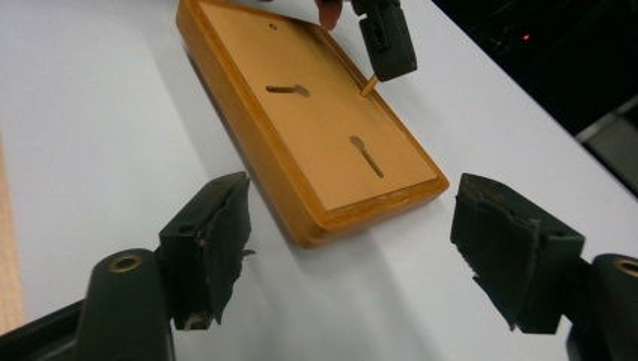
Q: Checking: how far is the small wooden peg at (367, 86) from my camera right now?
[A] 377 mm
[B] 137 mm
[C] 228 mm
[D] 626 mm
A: [C] 228 mm
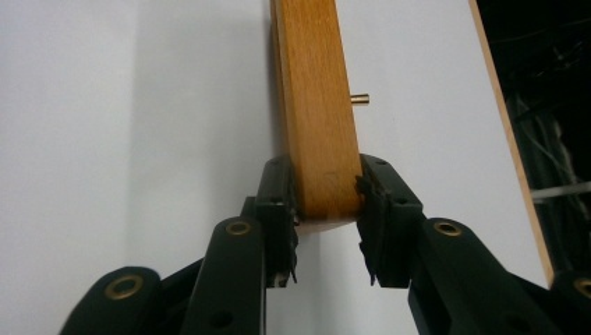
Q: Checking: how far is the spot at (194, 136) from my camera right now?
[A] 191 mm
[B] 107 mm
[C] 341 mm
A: [A] 191 mm
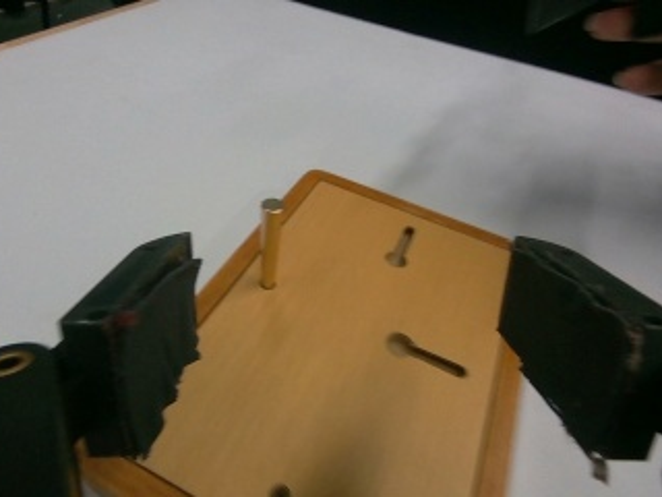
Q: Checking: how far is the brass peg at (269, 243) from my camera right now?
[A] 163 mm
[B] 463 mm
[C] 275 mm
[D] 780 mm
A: [A] 163 mm
